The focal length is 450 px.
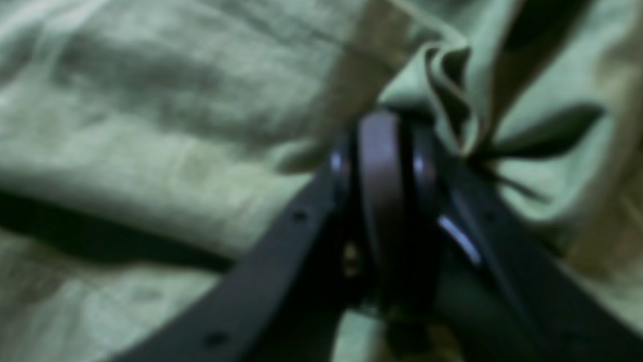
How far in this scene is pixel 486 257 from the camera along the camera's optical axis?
0.070 m

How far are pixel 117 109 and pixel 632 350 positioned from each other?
131 millimetres

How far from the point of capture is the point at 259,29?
123 mm

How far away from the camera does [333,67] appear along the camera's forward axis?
11.6 centimetres

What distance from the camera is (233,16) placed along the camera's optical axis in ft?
0.408

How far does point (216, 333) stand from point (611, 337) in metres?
0.051

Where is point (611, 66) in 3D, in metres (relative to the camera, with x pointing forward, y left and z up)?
(0.093, -0.066, 0.026)

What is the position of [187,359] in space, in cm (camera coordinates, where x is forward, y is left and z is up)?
(5.8, 1.6, -2.2)

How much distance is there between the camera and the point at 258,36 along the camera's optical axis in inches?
4.83

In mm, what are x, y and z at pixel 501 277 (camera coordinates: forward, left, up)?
(65, -28, -15)

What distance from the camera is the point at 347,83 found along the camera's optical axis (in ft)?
0.384

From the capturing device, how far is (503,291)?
6.3 cm

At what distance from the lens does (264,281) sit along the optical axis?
71 mm

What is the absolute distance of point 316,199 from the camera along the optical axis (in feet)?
0.300

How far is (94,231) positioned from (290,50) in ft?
0.255

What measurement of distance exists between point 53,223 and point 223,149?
0.058 metres

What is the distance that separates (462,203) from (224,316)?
4.6 cm
